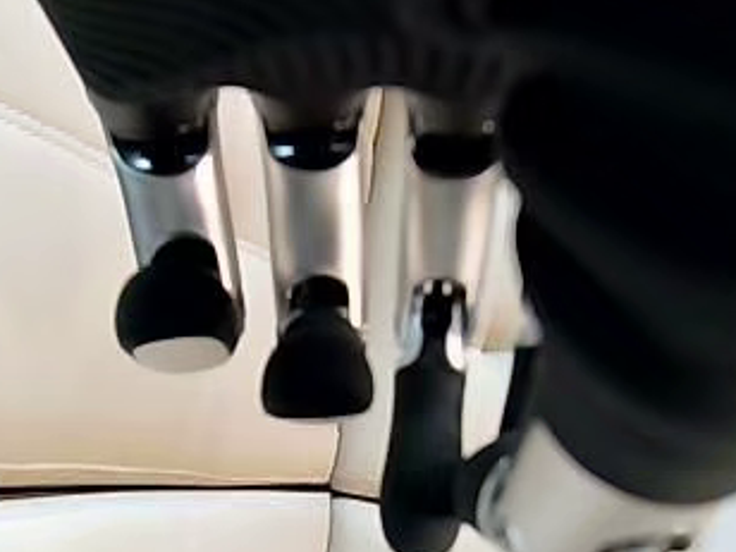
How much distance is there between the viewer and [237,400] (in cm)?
61.2

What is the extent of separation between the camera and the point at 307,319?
0.160 metres

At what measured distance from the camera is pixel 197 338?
14.3 centimetres

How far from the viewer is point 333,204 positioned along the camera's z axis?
15.1cm

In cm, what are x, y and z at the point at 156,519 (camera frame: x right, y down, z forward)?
(-15.2, 17.4, 53.0)

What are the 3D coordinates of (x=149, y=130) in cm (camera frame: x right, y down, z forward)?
(-3.4, -2.2, 13.1)

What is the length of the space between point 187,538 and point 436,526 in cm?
48.9

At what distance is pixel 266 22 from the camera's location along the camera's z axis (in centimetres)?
7.4

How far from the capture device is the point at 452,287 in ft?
0.454

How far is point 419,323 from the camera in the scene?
0.442ft

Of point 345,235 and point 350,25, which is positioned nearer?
point 350,25

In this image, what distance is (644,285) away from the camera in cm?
5.5

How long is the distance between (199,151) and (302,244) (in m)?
0.027

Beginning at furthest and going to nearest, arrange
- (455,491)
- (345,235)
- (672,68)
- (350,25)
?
1. (345,235)
2. (455,491)
3. (350,25)
4. (672,68)

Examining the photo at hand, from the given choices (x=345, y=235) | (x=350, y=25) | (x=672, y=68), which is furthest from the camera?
(x=345, y=235)

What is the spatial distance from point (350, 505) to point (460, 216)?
0.692 m

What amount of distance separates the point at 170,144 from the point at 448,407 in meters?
0.063

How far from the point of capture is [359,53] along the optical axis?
75 mm

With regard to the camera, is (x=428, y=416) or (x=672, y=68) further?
(x=428, y=416)

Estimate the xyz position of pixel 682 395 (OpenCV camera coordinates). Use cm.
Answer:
(2.5, 0.9, 5.7)

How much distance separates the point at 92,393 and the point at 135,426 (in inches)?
1.86

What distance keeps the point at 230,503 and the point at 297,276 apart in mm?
495

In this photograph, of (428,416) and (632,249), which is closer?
(632,249)
